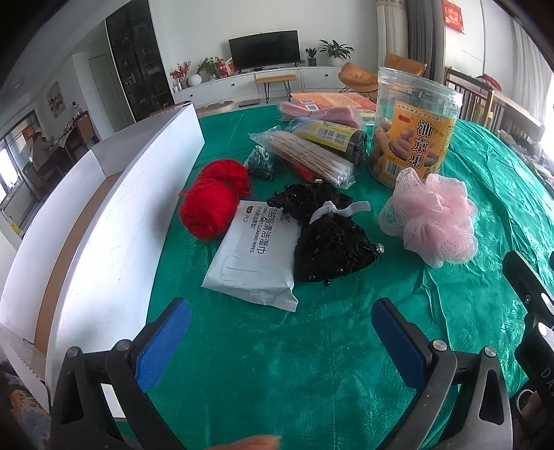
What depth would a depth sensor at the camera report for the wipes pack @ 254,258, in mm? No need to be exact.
205 mm
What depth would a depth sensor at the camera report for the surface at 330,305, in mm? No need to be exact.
191 mm
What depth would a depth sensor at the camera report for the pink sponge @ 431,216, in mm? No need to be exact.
163 mm
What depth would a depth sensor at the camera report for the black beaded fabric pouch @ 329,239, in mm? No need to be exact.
183 mm
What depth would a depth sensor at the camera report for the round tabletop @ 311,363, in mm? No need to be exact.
158 mm
